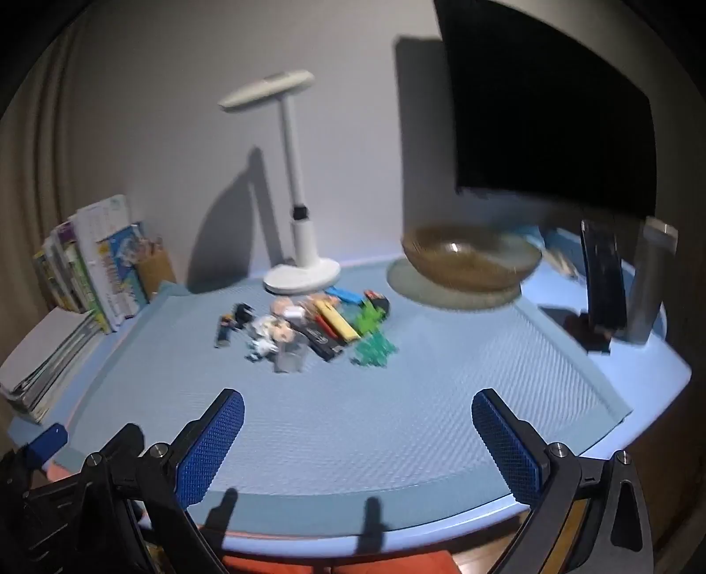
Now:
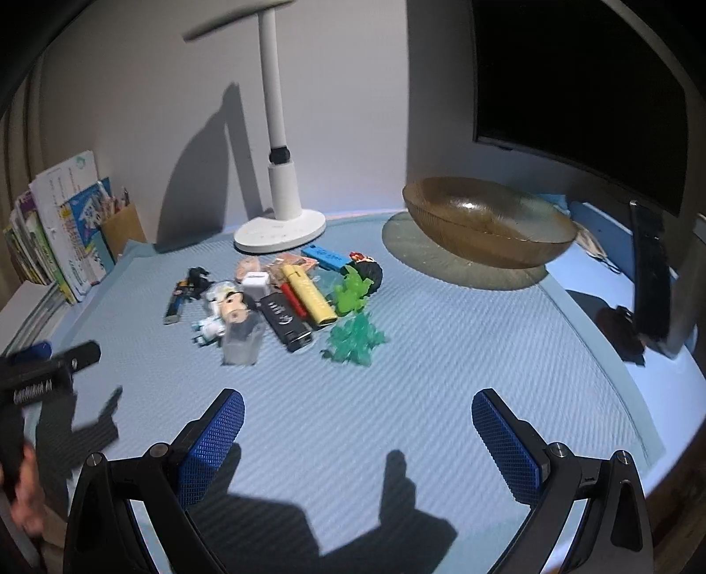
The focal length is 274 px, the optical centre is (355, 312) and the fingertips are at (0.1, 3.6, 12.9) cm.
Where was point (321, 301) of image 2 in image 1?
[347, 326]
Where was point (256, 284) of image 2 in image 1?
[294, 315]
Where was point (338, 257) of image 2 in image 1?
[354, 295]
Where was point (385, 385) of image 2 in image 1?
[398, 378]
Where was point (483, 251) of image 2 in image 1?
[468, 283]
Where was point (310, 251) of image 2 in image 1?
[332, 292]
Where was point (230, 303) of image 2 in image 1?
[279, 328]
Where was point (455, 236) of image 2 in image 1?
[444, 273]
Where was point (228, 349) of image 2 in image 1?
[280, 360]
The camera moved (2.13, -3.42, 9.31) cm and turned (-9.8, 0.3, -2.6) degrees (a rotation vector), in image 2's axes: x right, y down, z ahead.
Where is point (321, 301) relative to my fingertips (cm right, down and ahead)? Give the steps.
Same point in image 1: (347, 326)
Lens distortion: small
Corrected for the turn = (347, 326) rotated by (9.8, -0.3, 2.6) degrees = (346, 279)
Parallax in x = 346 - 321 = 25 px
Pixels from centre = 346 - 355 = -9 px
Depth = (focal length * move right - pixels from centre * move ahead) / parallax = (274 * 2.13 - (-9) * 9.31) / 25 = (583.62 - (-83.79)) / 25 = 667.41 / 25 = 26.7 cm
Right of the camera = (x - centre x) * depth / focal length = (321 - 355) * 26.7 / 274 = -3.3 cm
Down from the camera = (y - centre y) * depth / focal length = (301 - 312) * 26.7 / 274 = -1.1 cm
From the fingertips = (right, down, depth) - fingertips = (-3.3, -1.1, 26.7) - (0.1, 3.6, 12.9) = (-3.4, -4.7, 13.8) cm
Between the fingers? no
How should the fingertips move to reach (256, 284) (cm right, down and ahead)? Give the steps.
Same point in image 1: (294, 315)
Lens distortion: too large to triangulate
Estimated depth: about 28.1 cm
Right of the camera: about -10.7 cm
Down from the camera: about -3.0 cm
From the fingertips = (right, down, depth) - fingertips = (-10.7, -3.0, 28.1) - (0.1, 3.6, 12.9) = (-10.8, -6.6, 15.2) cm
Between the fingers? no
